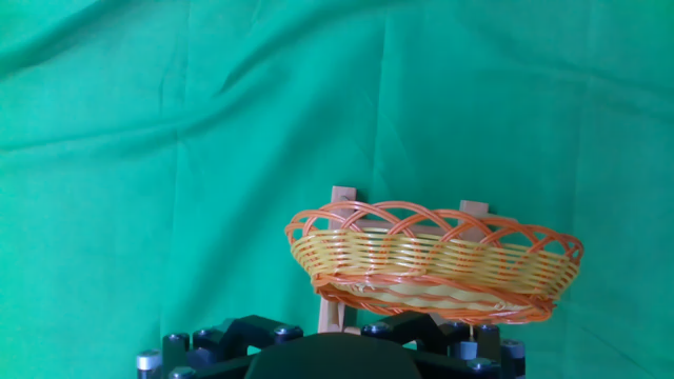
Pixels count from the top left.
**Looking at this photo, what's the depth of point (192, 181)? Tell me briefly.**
Roughly 0.422 m.

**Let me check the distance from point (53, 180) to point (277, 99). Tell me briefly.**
About 0.209 m apart.

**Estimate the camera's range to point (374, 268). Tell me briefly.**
Looks like 0.297 m.

